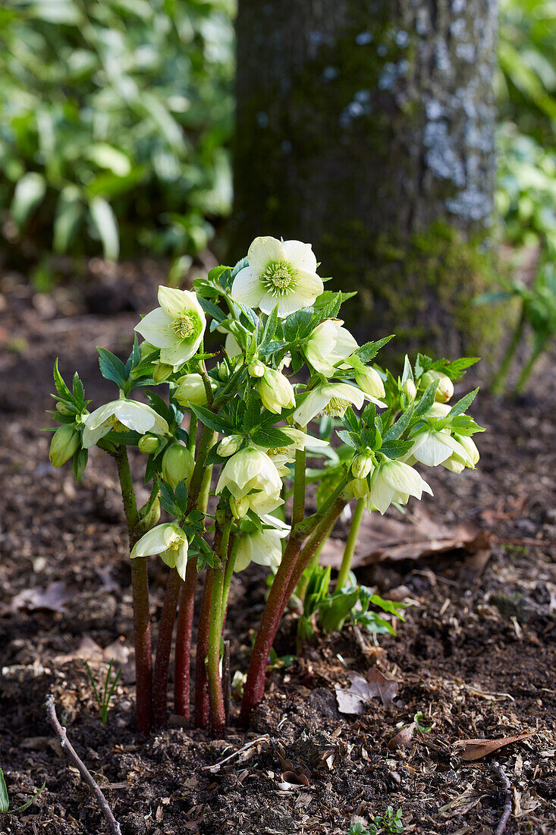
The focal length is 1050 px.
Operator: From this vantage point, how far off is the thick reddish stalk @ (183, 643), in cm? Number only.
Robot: 73.7
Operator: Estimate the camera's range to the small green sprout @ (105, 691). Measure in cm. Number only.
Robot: 75.6
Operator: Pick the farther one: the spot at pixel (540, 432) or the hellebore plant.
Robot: spot at pixel (540, 432)
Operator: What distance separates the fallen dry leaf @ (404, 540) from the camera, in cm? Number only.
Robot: 93.3
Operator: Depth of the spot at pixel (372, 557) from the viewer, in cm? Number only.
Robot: 89.7
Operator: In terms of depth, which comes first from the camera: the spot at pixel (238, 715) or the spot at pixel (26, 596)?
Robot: spot at pixel (238, 715)
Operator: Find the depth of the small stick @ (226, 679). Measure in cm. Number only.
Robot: 74.2
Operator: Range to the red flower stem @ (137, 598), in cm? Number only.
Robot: 71.8
